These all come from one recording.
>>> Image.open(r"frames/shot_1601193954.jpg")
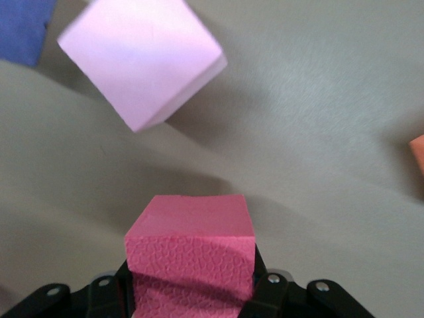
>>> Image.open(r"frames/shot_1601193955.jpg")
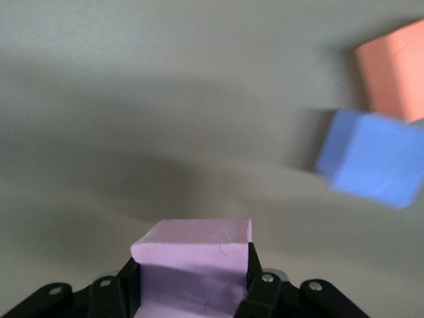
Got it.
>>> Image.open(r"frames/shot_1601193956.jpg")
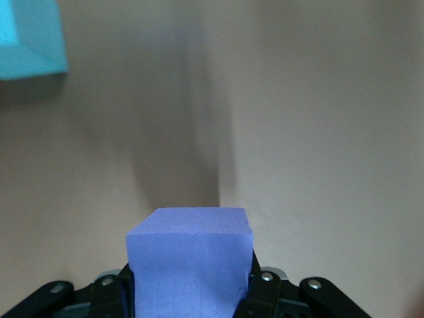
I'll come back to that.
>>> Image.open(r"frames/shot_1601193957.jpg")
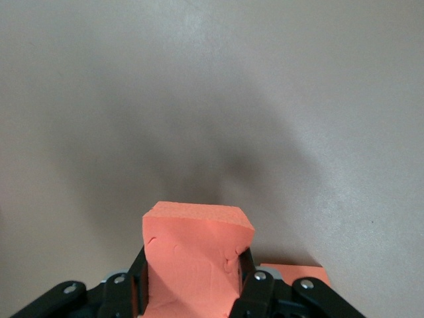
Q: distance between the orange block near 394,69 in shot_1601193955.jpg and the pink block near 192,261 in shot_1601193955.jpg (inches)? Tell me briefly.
Around 7.4 inches.

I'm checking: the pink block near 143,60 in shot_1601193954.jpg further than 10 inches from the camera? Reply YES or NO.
NO.

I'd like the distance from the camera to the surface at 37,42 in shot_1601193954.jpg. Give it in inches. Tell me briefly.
That's 7.2 inches.

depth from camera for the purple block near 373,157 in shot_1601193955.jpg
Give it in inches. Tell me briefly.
Looks like 7.6 inches.

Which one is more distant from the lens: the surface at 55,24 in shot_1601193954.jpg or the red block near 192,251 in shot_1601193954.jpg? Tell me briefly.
The surface at 55,24 in shot_1601193954.jpg lies farther out.

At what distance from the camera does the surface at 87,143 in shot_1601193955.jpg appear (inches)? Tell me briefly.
The surface at 87,143 in shot_1601193955.jpg sits about 11.6 inches away.

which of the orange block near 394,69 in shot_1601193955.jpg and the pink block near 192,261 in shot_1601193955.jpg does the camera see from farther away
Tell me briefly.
Probably the orange block.

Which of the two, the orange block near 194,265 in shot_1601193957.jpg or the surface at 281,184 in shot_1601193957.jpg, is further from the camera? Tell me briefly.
The surface at 281,184 in shot_1601193957.jpg is further away.

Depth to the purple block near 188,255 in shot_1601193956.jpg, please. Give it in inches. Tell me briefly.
It's about 4.6 inches away.

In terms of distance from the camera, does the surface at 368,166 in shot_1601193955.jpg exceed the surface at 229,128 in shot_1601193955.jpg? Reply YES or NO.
NO.

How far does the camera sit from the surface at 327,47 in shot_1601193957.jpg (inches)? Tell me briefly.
It's roughly 9.9 inches from the lens.

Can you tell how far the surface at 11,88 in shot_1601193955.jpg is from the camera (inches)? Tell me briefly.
11.5 inches.

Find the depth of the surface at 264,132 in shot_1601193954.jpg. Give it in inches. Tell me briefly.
Roughly 7.4 inches from the viewpoint.

